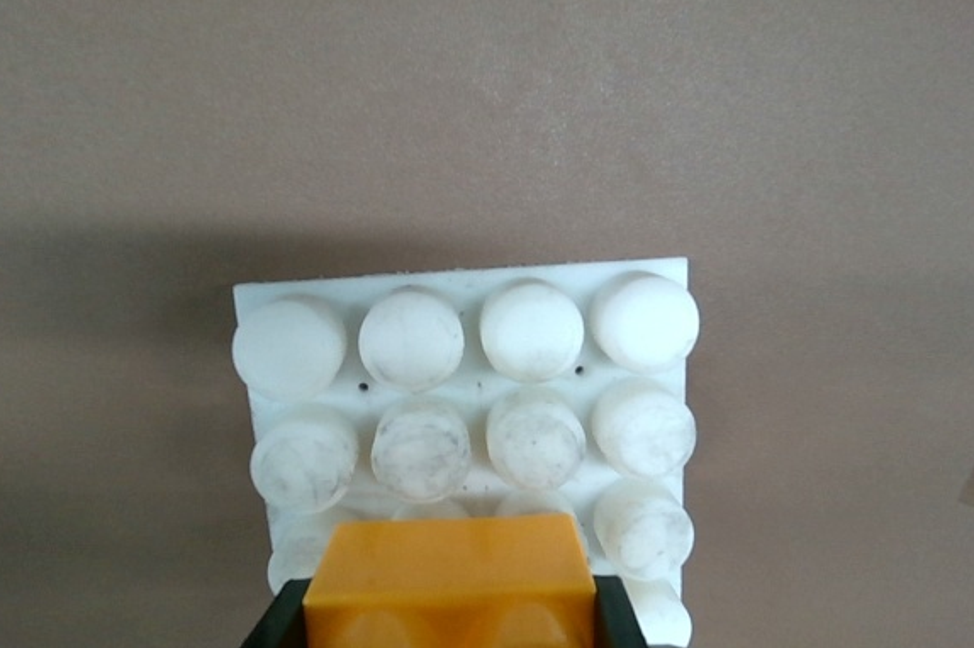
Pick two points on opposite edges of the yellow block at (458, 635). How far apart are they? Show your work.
Actual size ~ 6.0 cm
Opposite edges: (307, 635), (594, 635)
Size in the image = 594 - 307 = 287 px
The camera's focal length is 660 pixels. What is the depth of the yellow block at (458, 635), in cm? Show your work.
Depth = focal length * actual size / size in the image = 660 * 6.0 / 287 = 13.8 cm
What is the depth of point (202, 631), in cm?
21.0
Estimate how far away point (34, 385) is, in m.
0.186
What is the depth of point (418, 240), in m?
0.186
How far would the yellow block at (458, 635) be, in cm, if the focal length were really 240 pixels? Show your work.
Depth = focal length * actual size / size in the image = 240 * 6.0 / 287 = 5.0 cm
